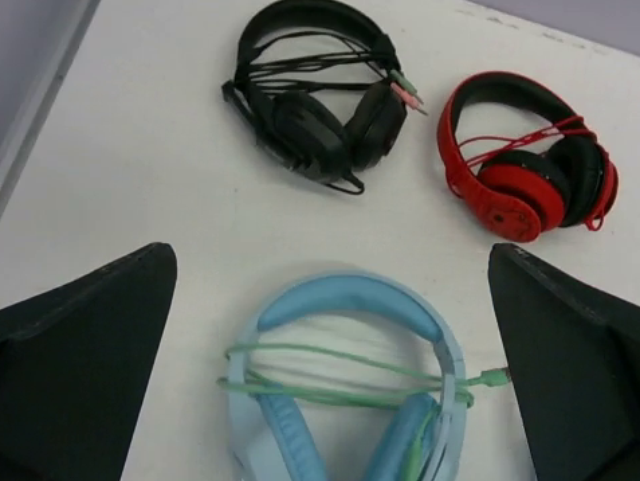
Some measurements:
Width of the headphones @ (525, 194) please. Report lengths in centimeters. Leave out the unit.
18.7
Estimate, in the real 3D scene, the distance from the ear cup @ (286, 422) to the headphones @ (525, 194). Report lengths in centimeters. Leave out the unit.
27.4
